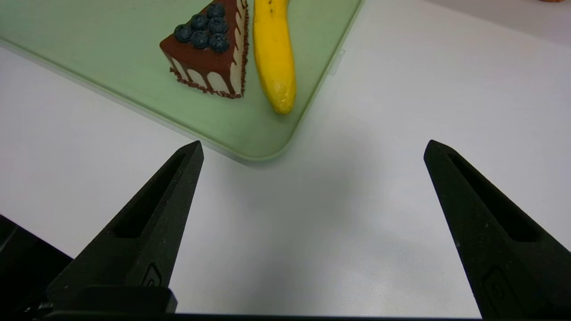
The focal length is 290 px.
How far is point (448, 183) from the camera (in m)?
0.097
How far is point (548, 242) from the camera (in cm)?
6.8
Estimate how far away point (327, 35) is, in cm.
28.4
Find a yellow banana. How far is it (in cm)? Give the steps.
Location: (272, 46)
Edge pixels: (255, 58), (292, 54)
Apparent size = √((292 - 255)² + (58 - 54)²) = 37 px
Real size ≈ 3.2 cm
Distance = focal length × real size / apparent size = 290 × 3.2 / 37 = 25.1 cm
